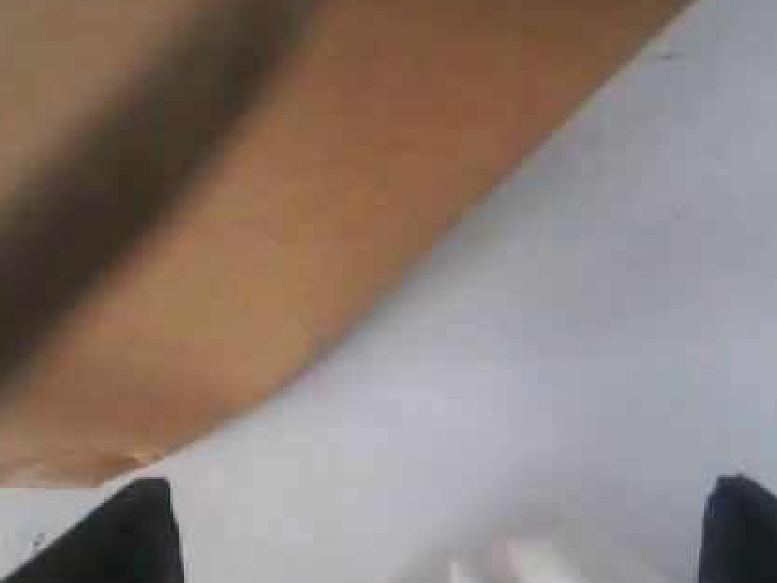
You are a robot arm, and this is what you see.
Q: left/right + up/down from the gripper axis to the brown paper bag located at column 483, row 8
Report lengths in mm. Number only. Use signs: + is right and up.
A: [4, 66]
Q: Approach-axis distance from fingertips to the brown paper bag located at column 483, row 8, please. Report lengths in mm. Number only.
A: 5
